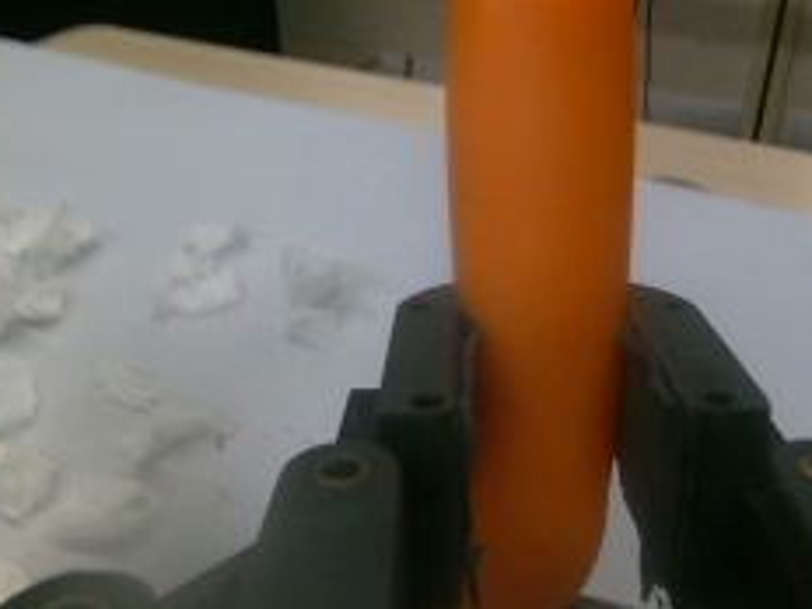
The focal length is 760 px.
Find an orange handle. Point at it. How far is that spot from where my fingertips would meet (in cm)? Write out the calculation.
Where the fingertips would meet: at (531, 347), depth ≈ 11.2 cm
Orange handle: at (540, 22), depth ≈ 8.6 cm
Forward = object depth - fingertip depth = 8.6 - 11.2 = -2.6 cm
Right of the fingertips ≈ -0.1 cm
Down from the fingertips ≈ -3.8 cm
Straight-line distance = √(forward² + right² + down²) = √((-2.6)² + (-0.1)² + (-3.8)²) = 4.6 cm
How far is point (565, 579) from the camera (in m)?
0.092
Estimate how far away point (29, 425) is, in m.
0.257
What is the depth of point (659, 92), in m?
1.450
